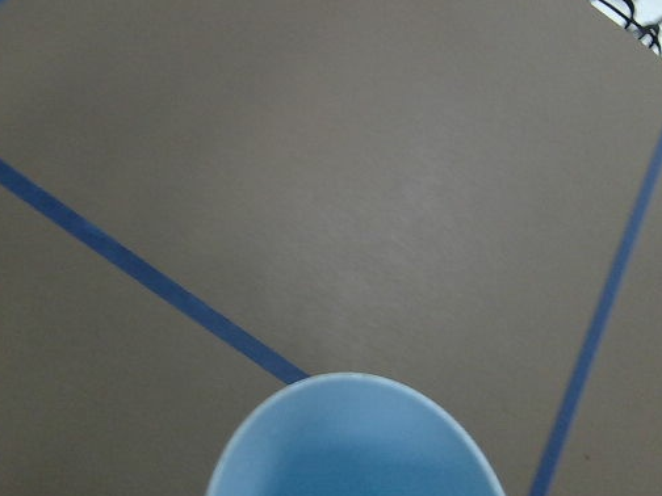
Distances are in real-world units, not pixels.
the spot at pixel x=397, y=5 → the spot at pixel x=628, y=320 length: 0.254 metres
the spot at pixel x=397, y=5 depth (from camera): 0.416 metres
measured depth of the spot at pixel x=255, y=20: 0.367 metres
